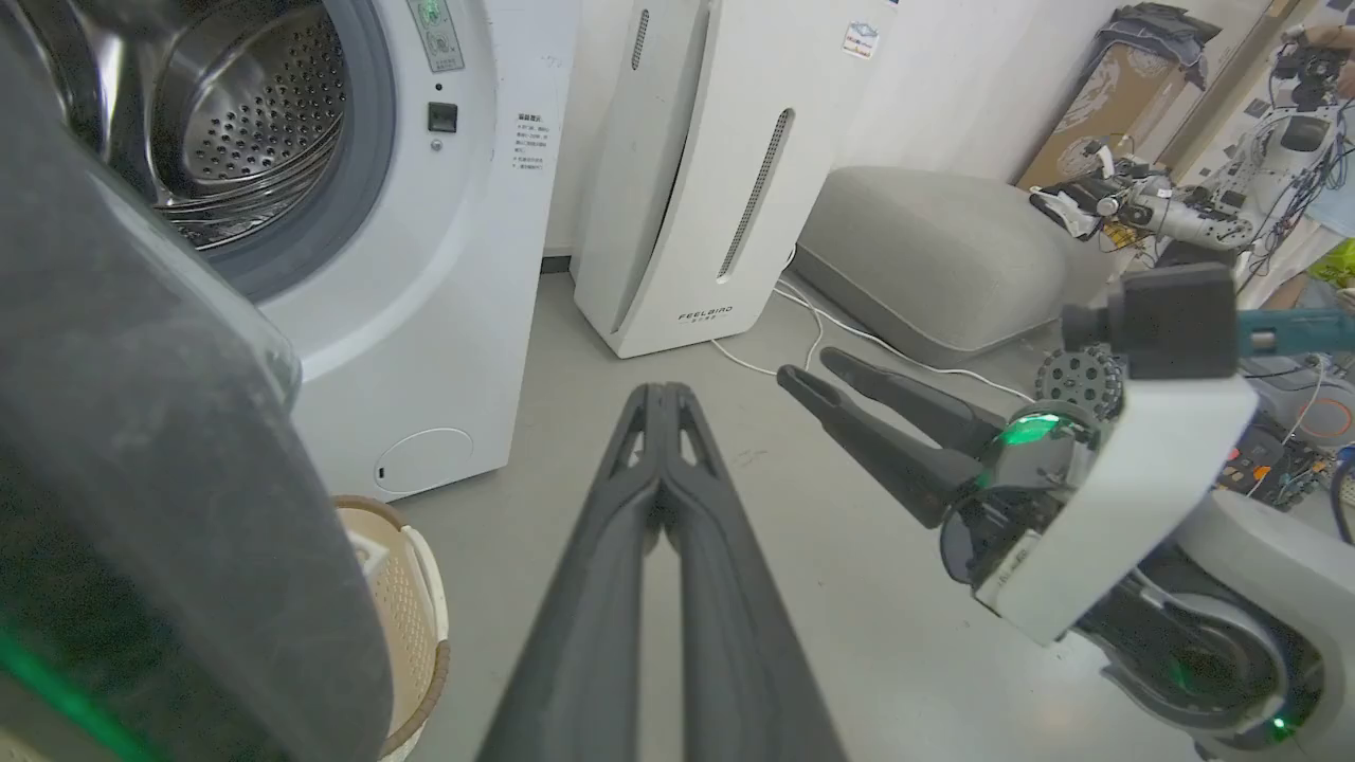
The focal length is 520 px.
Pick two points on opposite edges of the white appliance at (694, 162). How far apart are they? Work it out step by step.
Real size ≈ 39.8 cm
Edge pixels: (601, 139), (816, 194)
Size in the image = √((816 − 601)² + (194 − 139)²) = 222 px
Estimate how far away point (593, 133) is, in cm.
102.5
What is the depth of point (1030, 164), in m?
2.040
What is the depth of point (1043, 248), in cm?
119.5
